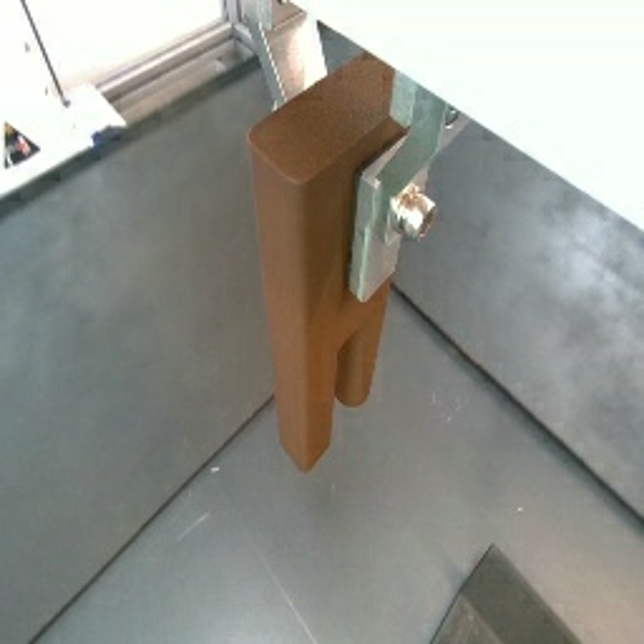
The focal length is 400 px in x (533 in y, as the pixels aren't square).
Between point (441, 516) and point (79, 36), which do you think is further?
point (79, 36)

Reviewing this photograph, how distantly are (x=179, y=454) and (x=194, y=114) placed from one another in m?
0.22

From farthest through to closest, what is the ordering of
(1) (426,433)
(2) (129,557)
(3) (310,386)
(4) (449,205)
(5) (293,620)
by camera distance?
(4) (449,205) → (1) (426,433) → (2) (129,557) → (5) (293,620) → (3) (310,386)

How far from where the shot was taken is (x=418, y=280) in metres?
0.44

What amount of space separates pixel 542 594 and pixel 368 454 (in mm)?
161

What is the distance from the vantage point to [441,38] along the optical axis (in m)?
0.08

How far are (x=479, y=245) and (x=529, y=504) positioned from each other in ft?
0.63

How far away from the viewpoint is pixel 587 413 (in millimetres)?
353

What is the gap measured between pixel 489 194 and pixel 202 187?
282mm

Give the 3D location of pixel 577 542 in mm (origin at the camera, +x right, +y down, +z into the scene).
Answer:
(224, 139, 332)

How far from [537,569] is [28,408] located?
410 mm

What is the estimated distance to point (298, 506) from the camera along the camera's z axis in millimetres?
347

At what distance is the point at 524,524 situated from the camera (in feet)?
1.11

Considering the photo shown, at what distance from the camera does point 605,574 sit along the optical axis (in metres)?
0.32

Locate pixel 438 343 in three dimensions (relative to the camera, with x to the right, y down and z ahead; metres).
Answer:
(0.134, 0.015, 0.425)

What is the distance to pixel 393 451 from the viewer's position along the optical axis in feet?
1.21

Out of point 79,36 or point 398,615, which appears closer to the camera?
point 398,615

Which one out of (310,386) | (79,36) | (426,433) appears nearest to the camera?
(310,386)

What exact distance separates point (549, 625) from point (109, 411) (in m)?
0.35

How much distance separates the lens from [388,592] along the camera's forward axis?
316mm

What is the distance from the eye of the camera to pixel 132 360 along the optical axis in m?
0.32

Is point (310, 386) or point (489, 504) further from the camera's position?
point (489, 504)

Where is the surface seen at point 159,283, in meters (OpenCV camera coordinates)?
(-0.130, -0.026, 0.329)
